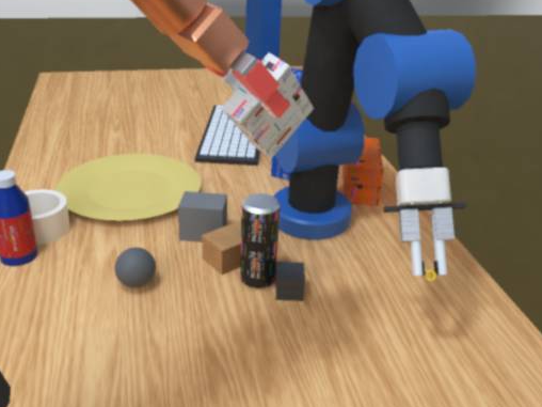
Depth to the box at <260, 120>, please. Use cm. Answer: Roughly 59.9 centimeters
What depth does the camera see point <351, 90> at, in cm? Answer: Roughly 88.6 centimeters
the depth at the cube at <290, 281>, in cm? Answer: Roughly 83.4 centimeters
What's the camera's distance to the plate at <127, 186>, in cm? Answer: Roughly 111.5 centimeters
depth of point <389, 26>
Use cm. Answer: Roughly 74.1 centimeters
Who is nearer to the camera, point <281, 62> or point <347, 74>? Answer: Point <281, 62>
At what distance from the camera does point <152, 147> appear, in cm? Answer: Roughly 127.6 centimeters
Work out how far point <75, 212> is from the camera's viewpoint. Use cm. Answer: Roughly 100.8 centimeters
